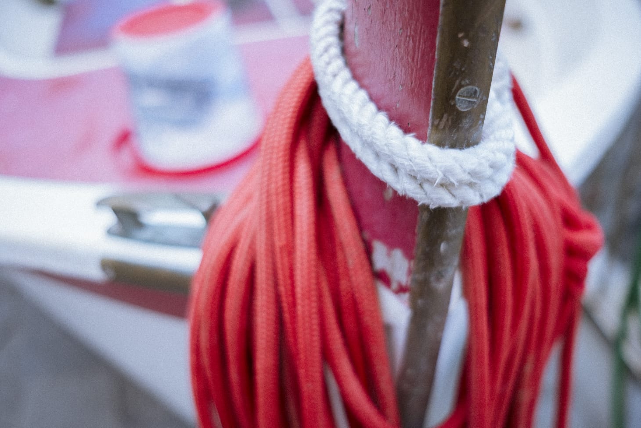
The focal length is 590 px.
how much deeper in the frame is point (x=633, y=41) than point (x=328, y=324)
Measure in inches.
About 14.9 in further away.
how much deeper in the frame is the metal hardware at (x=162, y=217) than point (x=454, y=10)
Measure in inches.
About 12.8 in further away.
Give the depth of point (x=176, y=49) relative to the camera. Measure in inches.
28.4 in from the camera.
